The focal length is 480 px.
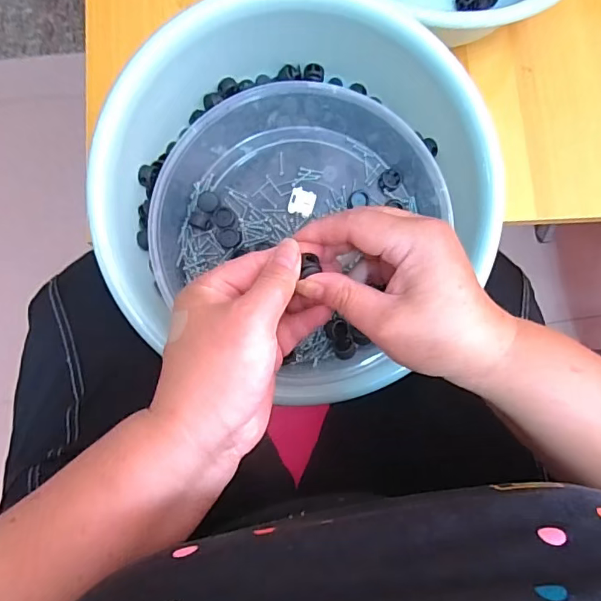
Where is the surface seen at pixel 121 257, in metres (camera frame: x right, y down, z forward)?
(-0.136, -0.032, 0.368)

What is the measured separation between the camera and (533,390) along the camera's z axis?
251mm

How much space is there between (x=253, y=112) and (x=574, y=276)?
105.7 centimetres

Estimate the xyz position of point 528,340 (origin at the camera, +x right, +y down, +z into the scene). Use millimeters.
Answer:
(126, 22, 263)

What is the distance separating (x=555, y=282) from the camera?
1.02m

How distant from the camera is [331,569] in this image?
0.17 metres

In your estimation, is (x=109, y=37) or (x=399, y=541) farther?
(x=109, y=37)

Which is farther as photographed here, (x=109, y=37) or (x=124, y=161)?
(x=109, y=37)

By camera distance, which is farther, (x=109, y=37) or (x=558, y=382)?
(x=109, y=37)

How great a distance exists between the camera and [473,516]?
18.7 cm

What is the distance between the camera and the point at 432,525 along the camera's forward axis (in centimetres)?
18.2

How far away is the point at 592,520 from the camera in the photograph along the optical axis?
183 millimetres

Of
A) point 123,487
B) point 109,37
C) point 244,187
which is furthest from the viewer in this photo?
point 109,37

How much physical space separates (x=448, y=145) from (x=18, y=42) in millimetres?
1236

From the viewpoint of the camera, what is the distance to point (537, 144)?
0.50m

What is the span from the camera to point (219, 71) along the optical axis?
417mm

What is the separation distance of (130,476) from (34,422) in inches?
7.36

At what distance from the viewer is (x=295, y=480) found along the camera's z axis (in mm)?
460

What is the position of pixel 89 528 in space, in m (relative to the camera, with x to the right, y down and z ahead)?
(-0.092, 0.099, 0.211)

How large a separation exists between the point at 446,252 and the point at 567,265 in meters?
1.12

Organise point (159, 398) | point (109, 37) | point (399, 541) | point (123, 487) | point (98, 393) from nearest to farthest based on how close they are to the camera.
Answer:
point (399, 541) → point (123, 487) → point (159, 398) → point (98, 393) → point (109, 37)

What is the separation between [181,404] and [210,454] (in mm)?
30

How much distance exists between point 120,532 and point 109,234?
0.22m
